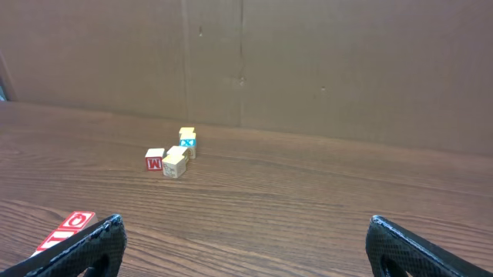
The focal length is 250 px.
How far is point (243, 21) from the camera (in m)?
0.551
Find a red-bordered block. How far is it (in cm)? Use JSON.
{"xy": [78, 219], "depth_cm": 30.6}
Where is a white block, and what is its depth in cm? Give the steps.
Location: (173, 161)
Edges: (163, 166), (186, 166)
Apparent span = 186 − 163 = 23 px
True span ≈ 3.8 cm
Depth = focal length × true span / apparent span = 250 × 3.8 / 23 = 41.3 cm
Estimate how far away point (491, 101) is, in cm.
50.1
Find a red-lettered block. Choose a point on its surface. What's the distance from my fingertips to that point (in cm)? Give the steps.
Where the fingertips would meet: pixel (243, 229), depth ≈ 9.5 cm
Red-lettered block: pixel (155, 155), depth ≈ 45.4 cm
Forward = object depth − fingertip depth = 45.4 − 9.5 = 35.9 cm
Right of the fingertips ≈ -16.2 cm
Down from the fingertips ≈ -0.3 cm
Distance = √(forward² + right² + down²) = √(35.9² + (-16.2)² + (-0.3)²) = 39.4 cm
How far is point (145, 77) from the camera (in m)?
0.671
